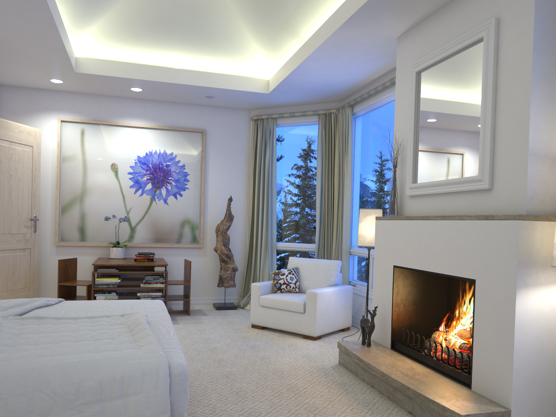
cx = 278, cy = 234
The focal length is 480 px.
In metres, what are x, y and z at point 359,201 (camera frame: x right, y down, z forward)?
(0.89, -0.36, 5.26)

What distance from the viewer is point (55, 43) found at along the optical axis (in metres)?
3.99

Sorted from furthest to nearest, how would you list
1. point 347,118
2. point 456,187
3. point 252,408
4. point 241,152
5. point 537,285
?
point 241,152, point 347,118, point 456,187, point 252,408, point 537,285

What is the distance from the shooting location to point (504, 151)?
2586mm

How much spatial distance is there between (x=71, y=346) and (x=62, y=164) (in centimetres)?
416

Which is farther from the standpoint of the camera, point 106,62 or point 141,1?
point 106,62

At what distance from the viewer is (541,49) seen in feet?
7.98

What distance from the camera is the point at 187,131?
5.91 meters

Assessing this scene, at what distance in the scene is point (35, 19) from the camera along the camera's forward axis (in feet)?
11.6

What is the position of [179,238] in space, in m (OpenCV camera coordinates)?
(-1.21, 0.05, 5.92)

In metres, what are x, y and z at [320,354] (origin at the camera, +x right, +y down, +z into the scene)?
(0.35, 0.98, 3.93)

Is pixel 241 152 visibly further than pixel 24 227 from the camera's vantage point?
Yes

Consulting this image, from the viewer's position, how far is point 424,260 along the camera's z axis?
10.2 feet

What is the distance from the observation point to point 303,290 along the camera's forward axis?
4924 mm

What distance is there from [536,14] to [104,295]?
4263mm

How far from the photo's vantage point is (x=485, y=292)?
2.56 meters

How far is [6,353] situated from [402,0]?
9.63 ft

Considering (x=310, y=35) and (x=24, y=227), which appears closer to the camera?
(x=310, y=35)

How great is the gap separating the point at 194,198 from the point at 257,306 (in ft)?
6.07

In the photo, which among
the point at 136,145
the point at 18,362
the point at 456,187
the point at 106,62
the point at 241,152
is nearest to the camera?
the point at 18,362

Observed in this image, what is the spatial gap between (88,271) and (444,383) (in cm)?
431

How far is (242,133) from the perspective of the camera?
241 inches

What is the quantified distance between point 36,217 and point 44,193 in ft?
1.16
